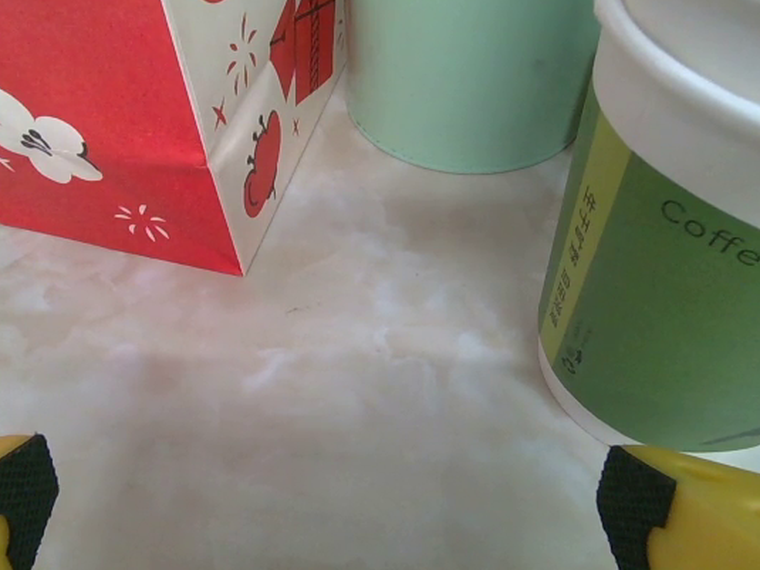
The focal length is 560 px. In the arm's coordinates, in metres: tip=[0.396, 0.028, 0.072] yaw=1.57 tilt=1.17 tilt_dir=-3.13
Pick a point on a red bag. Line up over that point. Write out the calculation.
Red bag: pixel (61, 76)
Going straight down, the gripper lands at: (334, 558)
Error right in the image ≈ -0.067 m
Error up in the image ≈ 0.094 m
Image right, in the arm's axes = (cos(yaw), sin(yaw)) = (cos(1.57), sin(1.57)) = (0.001, 1.000)
Image up, in the arm's axes = (-sin(yaw), cos(yaw)) = (-1.000, 0.001)
Move = error right × image right + error up × image up = -0.067 × (0.001, 1.000) + 0.094 × (-1.000, 0.001) = (-0.094, -0.067) m
Goal = tip + move = (0.396, 0.028) + (-0.094, -0.067) = (0.302, -0.039) m
Length of the move = √((-0.094)² + (-0.067)²) = 0.115 m
Lined up before the move (within 0.02 m)? 0.115 ≥ 0.02, so no
